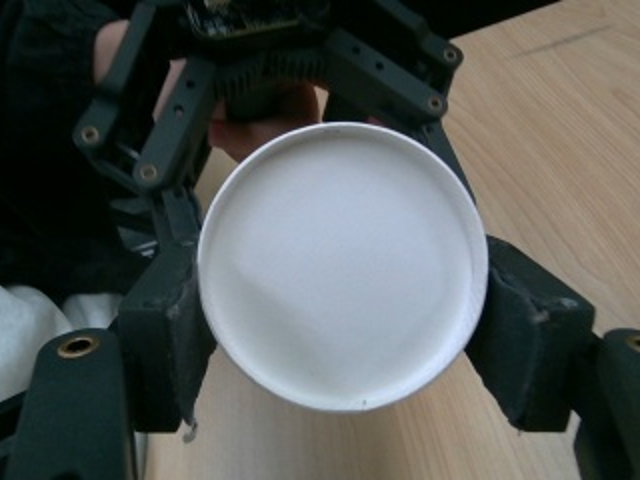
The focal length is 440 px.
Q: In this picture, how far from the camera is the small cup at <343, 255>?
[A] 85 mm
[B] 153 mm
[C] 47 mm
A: A
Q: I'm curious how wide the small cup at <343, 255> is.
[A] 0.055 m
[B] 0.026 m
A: A
